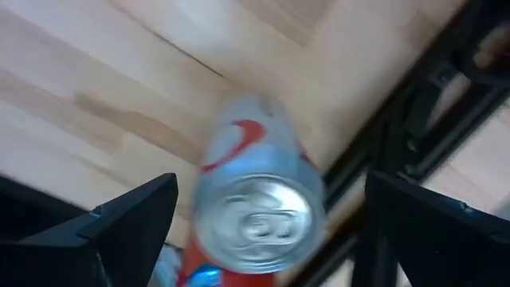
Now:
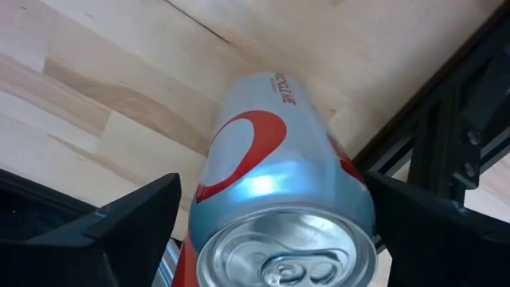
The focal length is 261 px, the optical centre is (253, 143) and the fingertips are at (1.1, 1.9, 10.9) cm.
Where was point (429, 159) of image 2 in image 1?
[382, 164]
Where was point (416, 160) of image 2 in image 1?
[372, 165]
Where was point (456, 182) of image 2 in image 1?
[401, 178]
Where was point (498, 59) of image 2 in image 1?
[425, 84]
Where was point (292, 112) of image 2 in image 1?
[271, 122]
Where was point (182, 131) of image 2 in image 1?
[183, 147]
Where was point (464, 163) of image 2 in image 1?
[404, 164]
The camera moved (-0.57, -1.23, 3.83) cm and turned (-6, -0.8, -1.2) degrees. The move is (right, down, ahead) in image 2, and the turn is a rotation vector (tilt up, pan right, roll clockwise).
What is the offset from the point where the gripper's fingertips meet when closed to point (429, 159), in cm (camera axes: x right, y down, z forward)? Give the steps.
Same point in image 1: (382, 164)
Lens distortion: small
Corrected for the turn = (382, 164) rotated by (6, 0.8, 1.2) degrees = (386, 139)
Disparity in x = 386 − 429 = -43 px
Pixels from centre = 386 − 253 = 133 px
Depth = (focal length × move right − pixels from centre × move ahead) / disparity = (261 × (-0.57) − 133 × 3.83) / (-43) = (-148.77 − 509.39) / (-43) = -658.16 / (-43) = 15.3 cm
Right of the camera ≈ 10.5 cm
Down from the camera ≈ 1.0 cm
From the fingertips = (right, down, depth) − fingertips = (10.5, 1.0, 15.3) − (1.1, 1.9, 10.9) = (9.4, -0.9, 4.4) cm
If I closed now, would that point be between the fingertips? no
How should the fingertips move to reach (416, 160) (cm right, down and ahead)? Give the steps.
Same point in image 1: (372, 165)
Lens distortion: small
Corrected for the turn = (372, 165) rotated by (6, 0.8, 1.2) degrees = (376, 140)
Disparity in x = 376 − 416 = -40 px
Pixels from centre = 376 − 253 = 123 px
Depth = (focal length × move right − pixels from centre × move ahead) / disparity = (261 × (-0.57) − 123 × 3.83) / (-40) = (-148.77 − 471.09) / (-40) = -619.86 / (-40) = 15.5 cm
Right of the camera ≈ 9.8 cm
Down from the camera ≈ 1.1 cm
From the fingertips = (right, down, depth) − fingertips = (9.8, 1.1, 15.5) − (1.1, 1.9, 10.9) = (8.7, -0.8, 4.6) cm
If I closed now, would that point be between the fingertips? no
